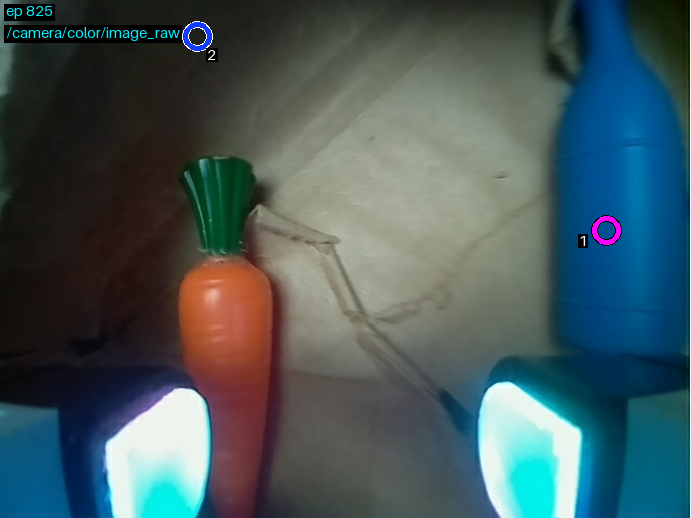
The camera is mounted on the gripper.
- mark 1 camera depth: 8.9 centimeters.
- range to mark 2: 10.8 centimeters.
